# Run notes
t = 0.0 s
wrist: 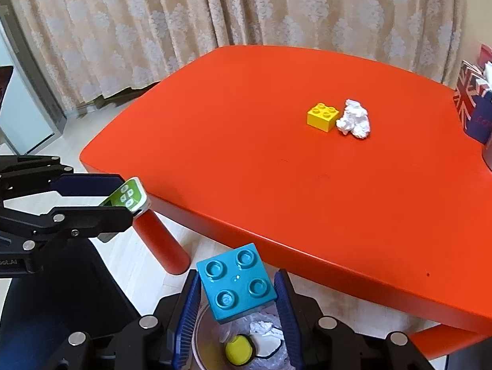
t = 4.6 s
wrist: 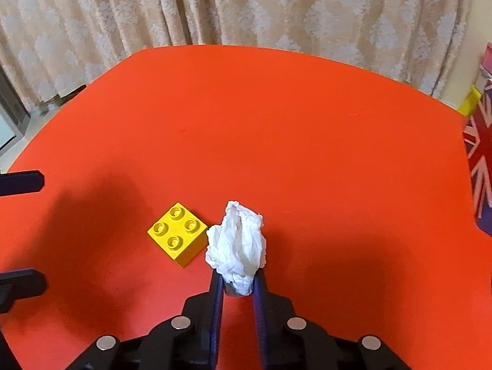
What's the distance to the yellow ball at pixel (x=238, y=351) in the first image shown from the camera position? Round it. Somewhere near 0.50 metres.
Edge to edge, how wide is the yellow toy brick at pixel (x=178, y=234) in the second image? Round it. Probably around 0.04 metres.
